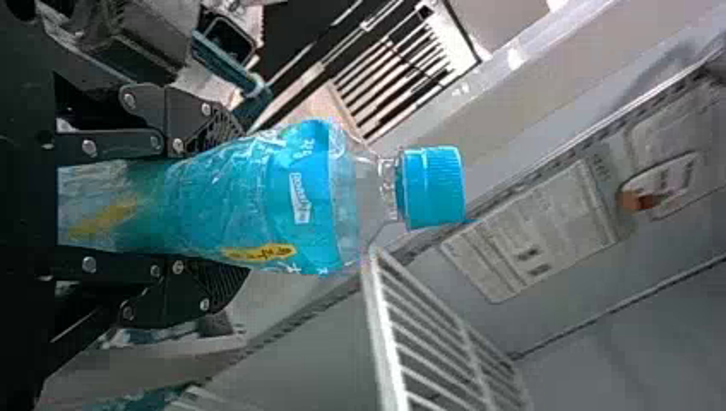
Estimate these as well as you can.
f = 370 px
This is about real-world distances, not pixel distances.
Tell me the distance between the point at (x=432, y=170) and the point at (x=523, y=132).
Roughly 174 mm in a straight line.

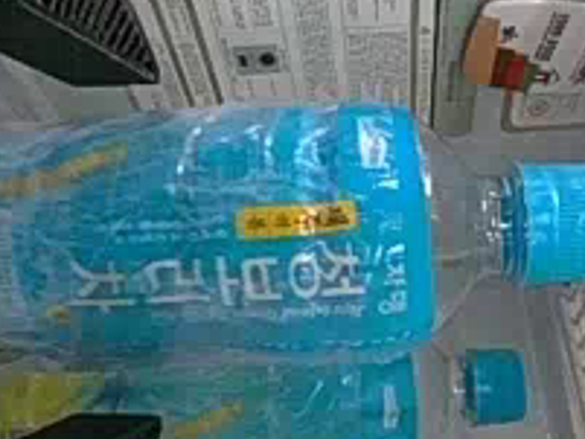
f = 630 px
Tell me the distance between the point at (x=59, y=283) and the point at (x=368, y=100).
Roughly 199 mm in a straight line.

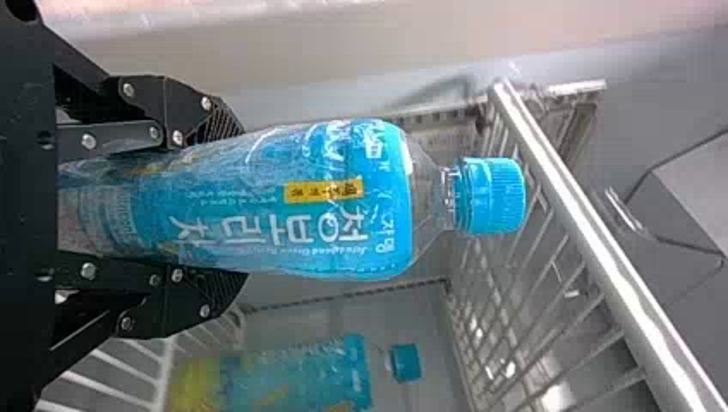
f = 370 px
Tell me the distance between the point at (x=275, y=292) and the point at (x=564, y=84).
Roughly 383 mm in a straight line.

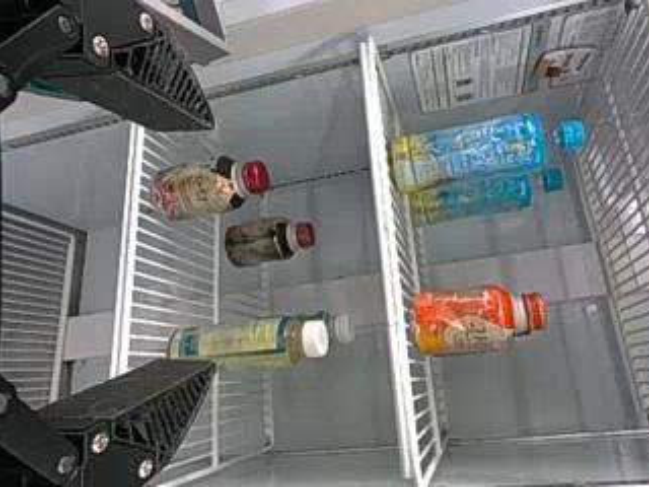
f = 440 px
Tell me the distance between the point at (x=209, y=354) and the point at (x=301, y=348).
Roughly 102 mm in a straight line.

